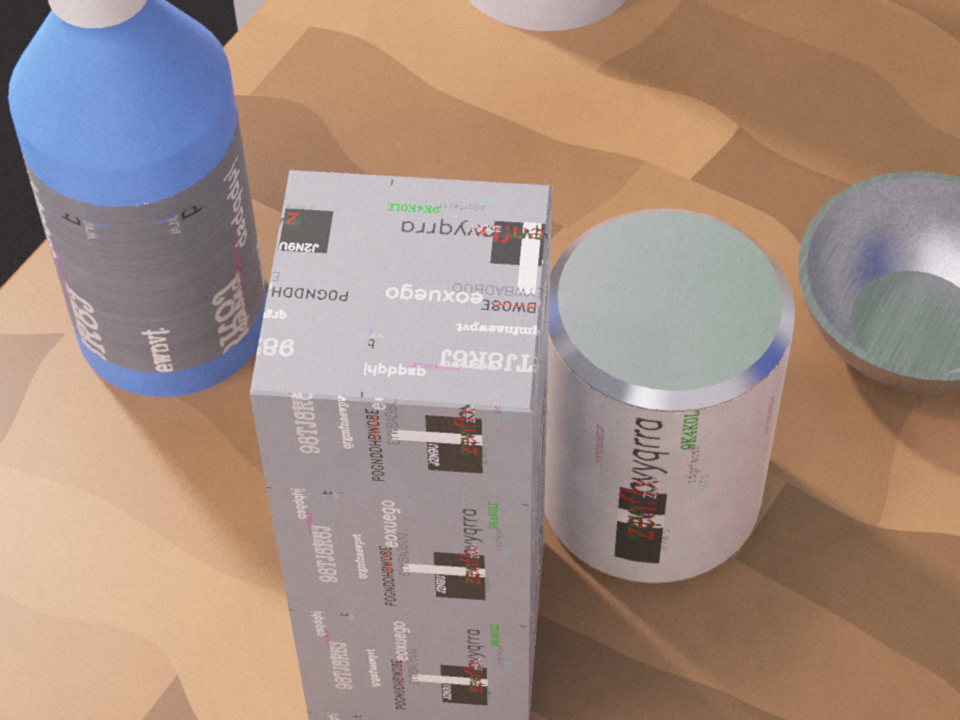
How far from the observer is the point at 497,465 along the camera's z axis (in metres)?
0.54

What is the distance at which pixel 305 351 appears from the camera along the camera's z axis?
524 mm

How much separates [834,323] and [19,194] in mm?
610

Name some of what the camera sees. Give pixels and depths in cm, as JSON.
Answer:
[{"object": "box", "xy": [408, 440], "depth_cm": 52.9}]

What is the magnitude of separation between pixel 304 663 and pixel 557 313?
129 mm

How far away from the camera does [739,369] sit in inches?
24.06

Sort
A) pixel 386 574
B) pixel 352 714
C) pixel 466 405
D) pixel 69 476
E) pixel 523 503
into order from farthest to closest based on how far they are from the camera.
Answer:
pixel 69 476 > pixel 352 714 > pixel 386 574 > pixel 523 503 > pixel 466 405

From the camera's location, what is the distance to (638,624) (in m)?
0.69

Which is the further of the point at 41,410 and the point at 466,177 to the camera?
the point at 466,177

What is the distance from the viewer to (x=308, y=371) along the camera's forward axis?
1.709ft

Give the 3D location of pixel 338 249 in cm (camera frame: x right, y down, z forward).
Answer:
(-3.6, -2.8, 54.2)

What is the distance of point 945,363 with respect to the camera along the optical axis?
29.13 inches

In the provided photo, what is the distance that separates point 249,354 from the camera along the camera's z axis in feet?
2.45

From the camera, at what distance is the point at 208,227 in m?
0.68

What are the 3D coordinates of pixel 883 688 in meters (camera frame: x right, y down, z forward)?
(0.128, 0.104, 0.674)

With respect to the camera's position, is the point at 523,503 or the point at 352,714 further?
the point at 352,714

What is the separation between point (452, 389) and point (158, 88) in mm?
172

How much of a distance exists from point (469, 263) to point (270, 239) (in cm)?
25.3
